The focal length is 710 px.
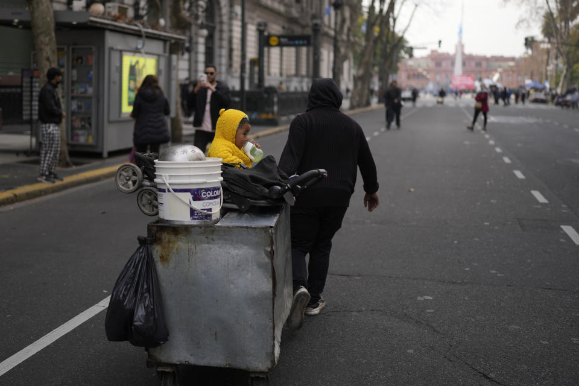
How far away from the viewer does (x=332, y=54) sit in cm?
7438

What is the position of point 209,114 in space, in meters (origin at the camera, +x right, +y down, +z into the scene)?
(-1.35, -1.33, 12.02)

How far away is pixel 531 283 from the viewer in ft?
20.1

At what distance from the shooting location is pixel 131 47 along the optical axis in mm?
15500

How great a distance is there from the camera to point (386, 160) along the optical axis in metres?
16.0

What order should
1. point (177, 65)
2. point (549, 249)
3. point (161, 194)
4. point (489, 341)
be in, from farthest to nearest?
point (177, 65) → point (549, 249) → point (489, 341) → point (161, 194)

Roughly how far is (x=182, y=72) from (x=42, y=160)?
24057mm

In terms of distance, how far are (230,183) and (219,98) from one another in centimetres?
813

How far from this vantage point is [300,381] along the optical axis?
4059 millimetres

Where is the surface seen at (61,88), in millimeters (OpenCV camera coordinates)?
(-4468, -2041, 13906)

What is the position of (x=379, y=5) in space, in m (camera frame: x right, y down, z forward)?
(6.41, -13.30, 50.34)

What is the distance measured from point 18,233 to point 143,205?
468 centimetres

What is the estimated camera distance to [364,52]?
50.9m

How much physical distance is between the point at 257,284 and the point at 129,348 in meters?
1.42

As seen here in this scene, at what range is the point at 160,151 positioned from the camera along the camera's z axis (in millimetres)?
15938

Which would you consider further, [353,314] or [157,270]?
[353,314]

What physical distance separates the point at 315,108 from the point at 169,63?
13.4 m

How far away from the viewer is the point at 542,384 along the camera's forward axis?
4055 mm

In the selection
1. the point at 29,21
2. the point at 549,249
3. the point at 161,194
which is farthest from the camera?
the point at 29,21

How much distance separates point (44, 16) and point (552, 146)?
1451cm

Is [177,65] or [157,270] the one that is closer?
[157,270]

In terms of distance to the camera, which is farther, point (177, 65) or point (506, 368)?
point (177, 65)

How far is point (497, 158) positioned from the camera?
654 inches
